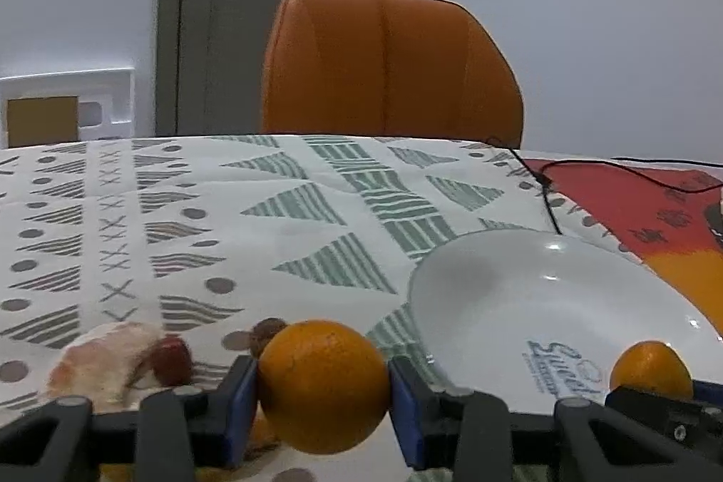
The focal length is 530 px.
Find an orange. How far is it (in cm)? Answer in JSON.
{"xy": [324, 385], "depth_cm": 12.6}
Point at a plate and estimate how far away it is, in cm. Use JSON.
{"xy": [527, 318], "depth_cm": 32.0}
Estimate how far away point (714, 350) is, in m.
0.259
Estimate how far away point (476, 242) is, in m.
0.335
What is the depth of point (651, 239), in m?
0.478
